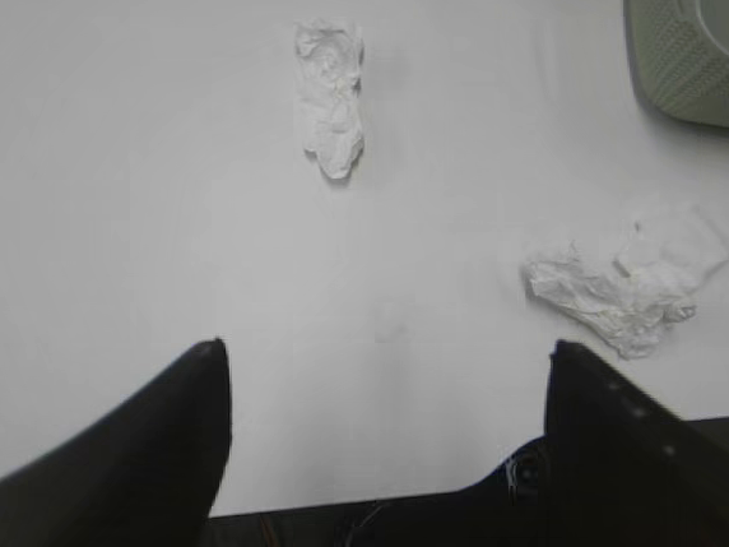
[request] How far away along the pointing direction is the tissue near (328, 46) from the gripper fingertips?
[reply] About 31.0 centimeters
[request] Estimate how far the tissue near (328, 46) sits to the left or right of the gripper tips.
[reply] 3.4 centimeters left
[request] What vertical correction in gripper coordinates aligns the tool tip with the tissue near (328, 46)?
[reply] 3.6 centimeters up
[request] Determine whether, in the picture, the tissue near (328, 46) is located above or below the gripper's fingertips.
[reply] Above
